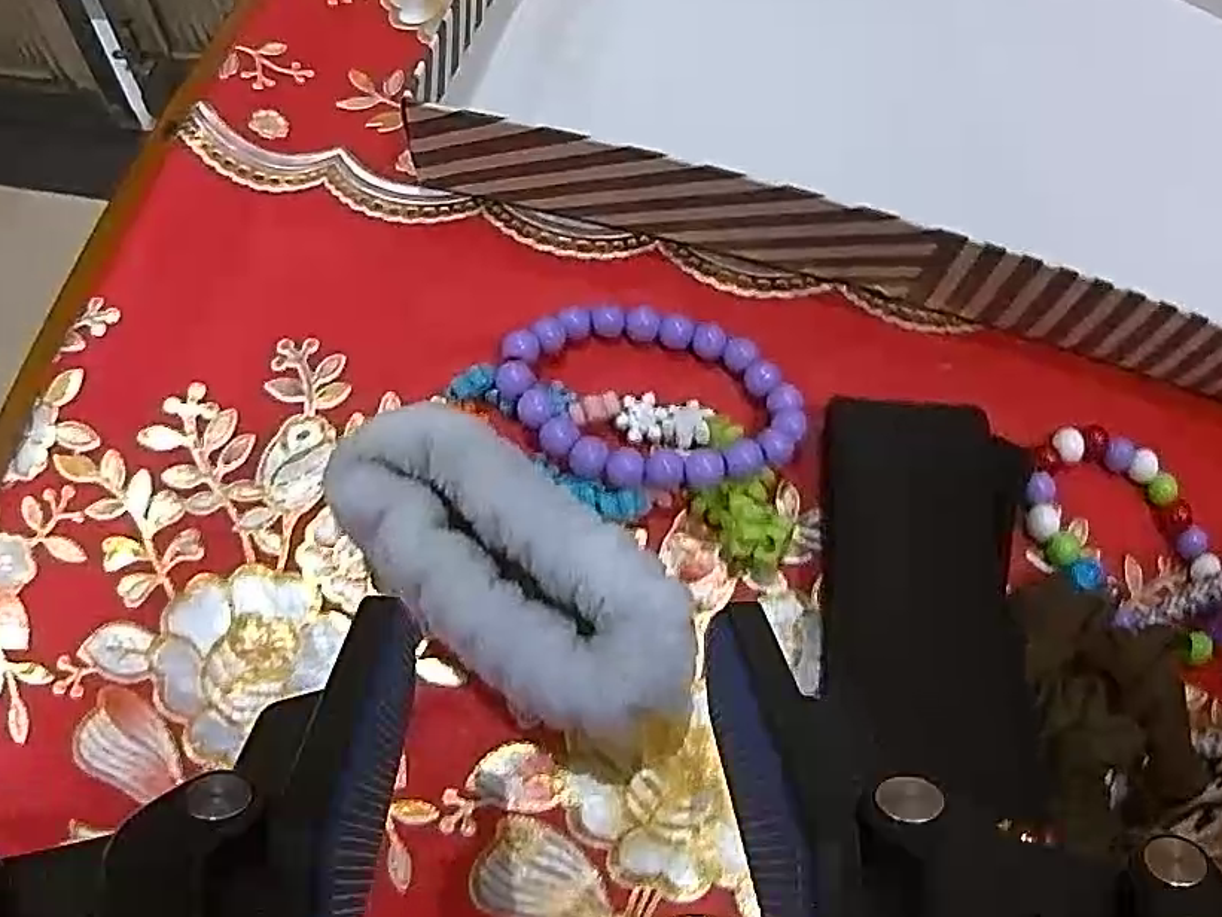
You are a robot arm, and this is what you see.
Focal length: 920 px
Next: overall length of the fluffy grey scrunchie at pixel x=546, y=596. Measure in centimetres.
Approximately 8.7 cm
